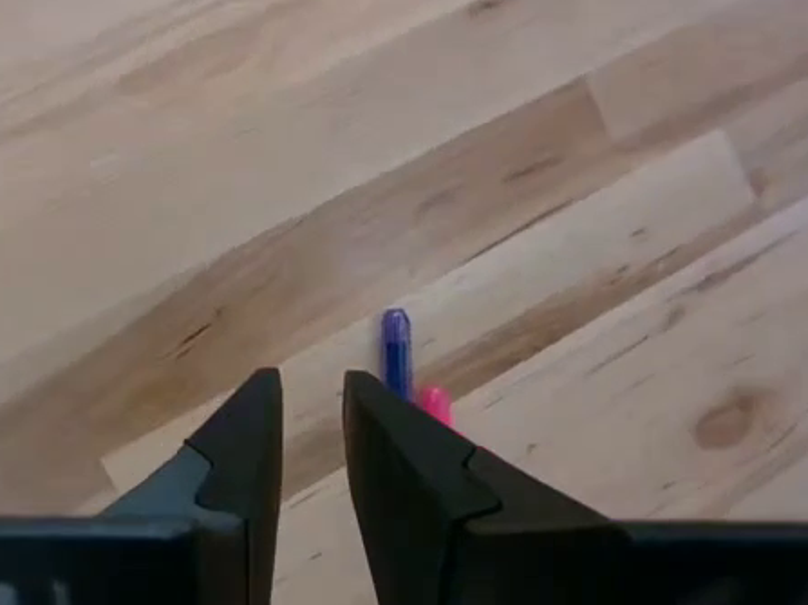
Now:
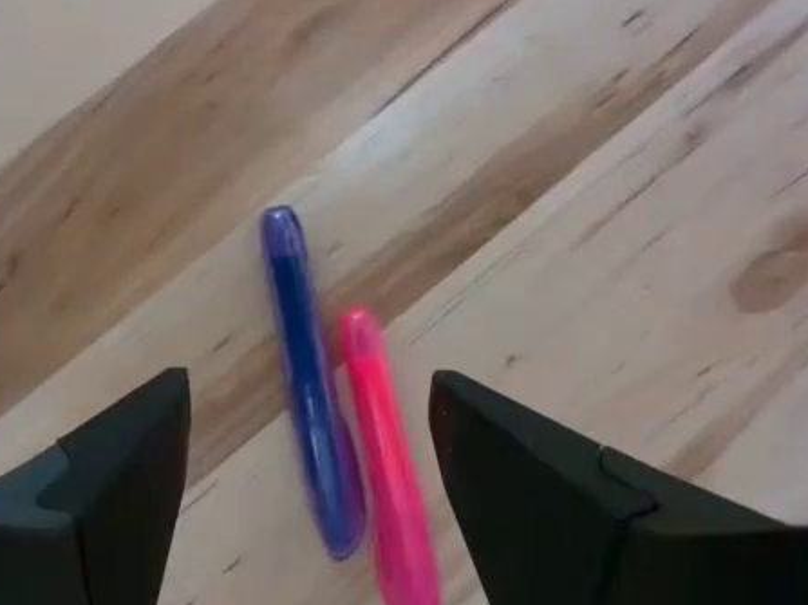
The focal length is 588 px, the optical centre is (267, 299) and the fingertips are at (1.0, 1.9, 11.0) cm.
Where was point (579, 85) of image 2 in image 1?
[598, 269]
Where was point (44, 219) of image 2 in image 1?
[245, 289]
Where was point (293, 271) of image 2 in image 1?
[399, 352]
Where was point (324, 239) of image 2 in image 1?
[422, 335]
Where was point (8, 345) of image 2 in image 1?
[205, 364]
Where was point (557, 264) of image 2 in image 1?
[572, 385]
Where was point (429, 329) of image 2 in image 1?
[481, 411]
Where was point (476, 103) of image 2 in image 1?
[530, 268]
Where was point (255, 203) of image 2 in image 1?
[381, 304]
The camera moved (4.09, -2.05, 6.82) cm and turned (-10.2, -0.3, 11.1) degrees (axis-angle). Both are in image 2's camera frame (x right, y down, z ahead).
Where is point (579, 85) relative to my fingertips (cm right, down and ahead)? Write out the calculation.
In image 1: (598, 269)
Lens distortion: small
Corrected for the turn = (598, 269) rotated by (10.2, 0.3, -11.1) degrees = (591, 95)
Disparity in x = 591 - 579 = 12 px
Pixels from centre = 591 - 267 = 324 px
Depth = (focal length * move right - pixels from centre * move ahead) / disparity = (588 * 4.09 - 324 * 6.82) / 12 = (2404.92 - 2209.68) / 12 = 195.24 / 12 = 16.3 cm
Right of the camera = (x - centre x) * depth / focal length = (579 - 267) * 16.3 / 588 = 8.6 cm
Down from the camera = (y - centre y) * depth / focal length = (85 - 299) * 16.3 / 588 = -5.9 cm
From the fingertips = (right, down, depth) - fingertips = (8.6, -5.9, 16.3) - (1.0, 1.9, 11.0) = (7.6, -7.8, 5.3) cm
Between the fingers? no
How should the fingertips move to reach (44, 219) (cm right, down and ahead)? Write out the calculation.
In image 1: (245, 289)
Lens distortion: small
Corrected for the turn = (245, 289) rotated by (10.2, 0.3, -11.1) degrees = (236, 188)
Disparity in x = 236 - 44 = 192 px
Pixels from centre = 236 - 267 = -31 px
Depth = (focal length * move right - pixels from centre * move ahead) / disparity = (588 * 4.09 - (-31) * 6.82) / 192 = (2404.92 - (-211.42)) / 192 = 2616.34 / 192 = 13.6 cm
Right of the camera = (x - centre x) * depth / focal length = (44 - 267) * 13.6 / 588 = -5.2 cm
Down from the camera = (y - centre y) * depth / focal length = (219 - 299) * 13.6 / 588 = -1.9 cm
From the fingertips = (right, down, depth) - fingertips = (-5.2, -1.9, 13.6) - (1.0, 1.9, 11.0) = (-6.2, -3.8, 2.6) cm
Between the fingers? no
